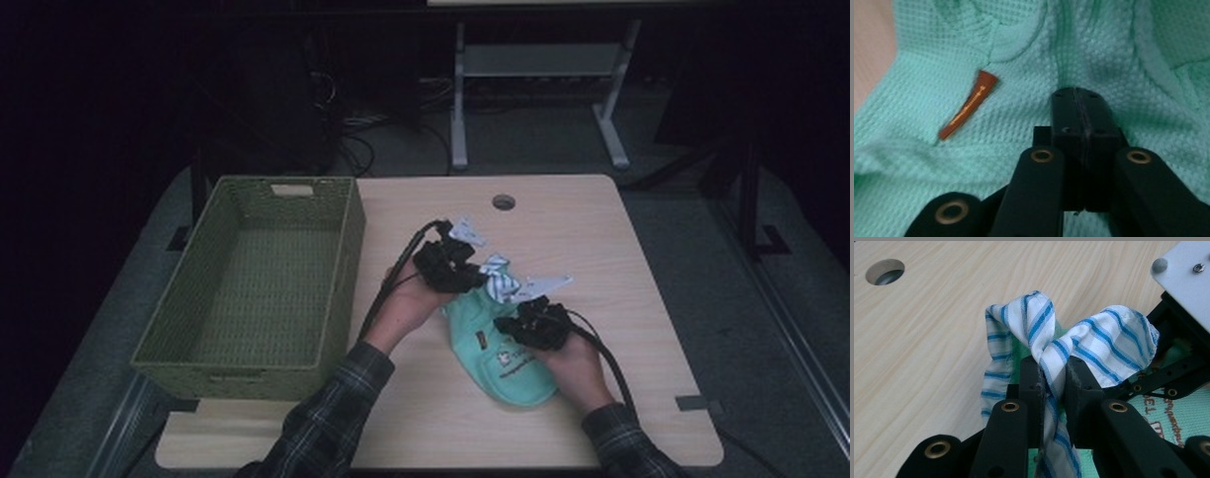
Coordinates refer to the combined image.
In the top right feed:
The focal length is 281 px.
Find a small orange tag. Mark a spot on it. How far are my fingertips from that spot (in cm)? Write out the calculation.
Where the fingertips would meet: at (1068, 106), depth: about 11.2 cm
Small orange tag: at (966, 104), depth: about 9.7 cm
Forward = object depth - fingertip depth = 9.7 - 11.2 = -1.5 cm
Right of the fingertips: about -3.6 cm
Down from the fingertips: about -0.1 cm
Distance = sqrt(forward^2 + right^2 + down^2) = sqrt((-1.5)^2 + (-3.6)^2 + (-0.1)^2) = 3.9 cm
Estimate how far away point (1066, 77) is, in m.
0.097
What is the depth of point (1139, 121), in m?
0.091
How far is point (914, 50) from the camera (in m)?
0.136
